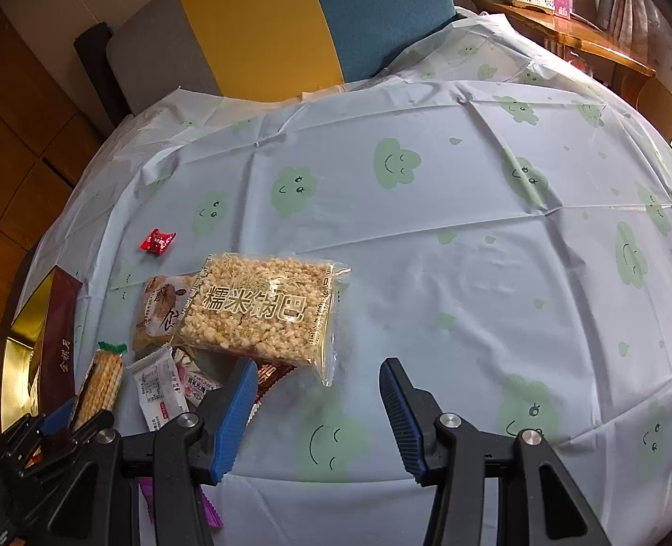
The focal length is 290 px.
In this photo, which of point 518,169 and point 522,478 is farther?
point 518,169

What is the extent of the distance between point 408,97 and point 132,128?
2.480ft

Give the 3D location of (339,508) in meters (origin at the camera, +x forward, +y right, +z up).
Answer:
(0.129, 0.004, -0.138)

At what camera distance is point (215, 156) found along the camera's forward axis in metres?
0.33

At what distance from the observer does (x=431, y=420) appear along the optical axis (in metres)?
0.07

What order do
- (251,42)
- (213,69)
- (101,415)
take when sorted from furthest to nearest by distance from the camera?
(213,69) > (251,42) > (101,415)

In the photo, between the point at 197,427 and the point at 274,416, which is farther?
the point at 274,416

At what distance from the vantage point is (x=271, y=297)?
17.9 cm

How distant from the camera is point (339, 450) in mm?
149

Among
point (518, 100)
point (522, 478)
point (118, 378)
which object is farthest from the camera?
point (518, 100)

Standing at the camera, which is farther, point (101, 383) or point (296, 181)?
point (296, 181)

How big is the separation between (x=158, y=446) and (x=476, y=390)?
0.532ft

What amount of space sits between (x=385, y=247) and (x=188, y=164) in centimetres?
28.1

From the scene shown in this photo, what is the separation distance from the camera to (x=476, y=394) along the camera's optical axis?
14.8 centimetres

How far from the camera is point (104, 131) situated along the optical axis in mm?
1021

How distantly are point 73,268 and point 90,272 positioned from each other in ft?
0.34

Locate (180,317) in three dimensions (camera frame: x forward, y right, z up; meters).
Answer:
(0.174, -0.104, -0.029)

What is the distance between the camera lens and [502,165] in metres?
0.22

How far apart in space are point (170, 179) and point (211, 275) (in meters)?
0.22

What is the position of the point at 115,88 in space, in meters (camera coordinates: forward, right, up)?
(0.707, -0.834, 0.738)

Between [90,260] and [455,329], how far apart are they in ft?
1.52

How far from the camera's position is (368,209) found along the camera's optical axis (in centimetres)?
23.3

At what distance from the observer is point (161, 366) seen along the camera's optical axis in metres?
0.18
